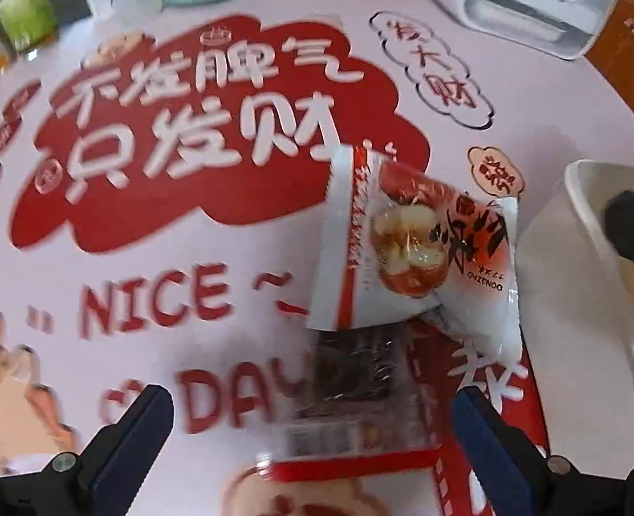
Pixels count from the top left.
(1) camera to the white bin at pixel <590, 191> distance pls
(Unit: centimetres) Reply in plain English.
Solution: Close to 14.1 centimeters.
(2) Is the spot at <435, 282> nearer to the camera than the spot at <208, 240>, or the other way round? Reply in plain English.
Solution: The spot at <435, 282> is nearer the lens.
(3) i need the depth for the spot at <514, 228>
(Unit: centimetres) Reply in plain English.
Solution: Around 17.4 centimeters.
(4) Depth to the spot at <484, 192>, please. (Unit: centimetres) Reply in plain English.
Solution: I'd estimate 22.4 centimeters.
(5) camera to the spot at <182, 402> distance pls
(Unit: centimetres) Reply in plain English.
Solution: It's about 15.1 centimeters away.
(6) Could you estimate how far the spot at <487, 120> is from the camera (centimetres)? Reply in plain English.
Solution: About 26.3 centimeters.
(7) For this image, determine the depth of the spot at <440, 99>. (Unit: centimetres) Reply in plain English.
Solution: It's roughly 26.7 centimeters from the lens.
